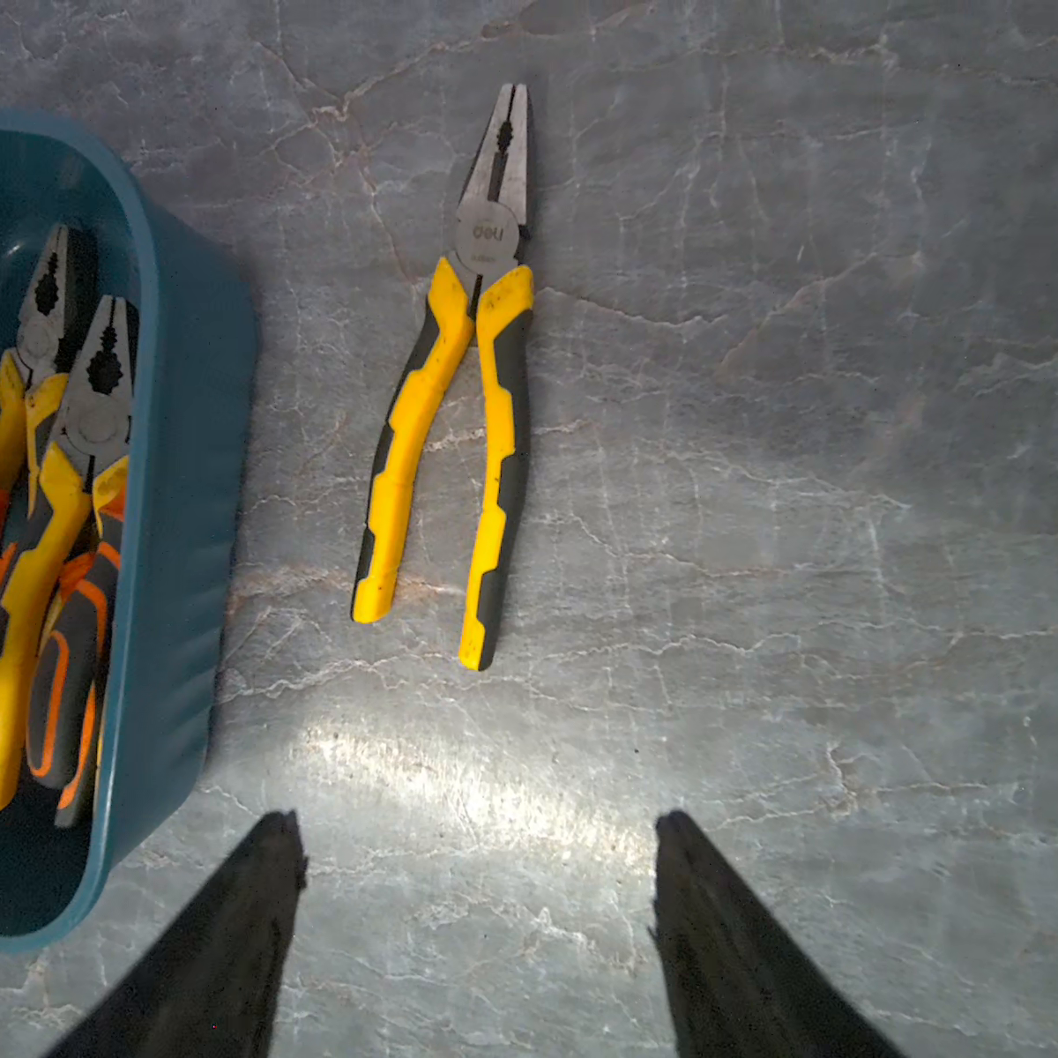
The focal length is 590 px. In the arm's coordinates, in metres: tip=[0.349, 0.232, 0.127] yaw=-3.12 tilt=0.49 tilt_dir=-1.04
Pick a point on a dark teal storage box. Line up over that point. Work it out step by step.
Dark teal storage box: at (184, 458)
Going straight down, the gripper lands at: (555, 658)
Error right in the picture ≈ -0.114 m
Error up in the picture ≈ 0.062 m
Picture right, in the arm's axes = (cos(yaw), sin(yaw)) = (cos(-3.12), sin(-3.12)) = (-1.000, -0.022)
Picture up, in the arm's axes = (-sin(yaw), cos(yaw)) = (0.022, -1.000)
Move = error right × picture right + error up × picture up = -0.114 × (-1.000, -0.022) + 0.062 × (0.022, -1.000) = (0.115, -0.059) m
New position = tip + move = (0.349, 0.232) + (0.115, -0.059) = (0.464, 0.173) m
Length of the move = √(0.115² + (-0.059)²) = 0.129 m
Lined up already (within 0.02 m)? 0.129 ≥ 0.02, so no
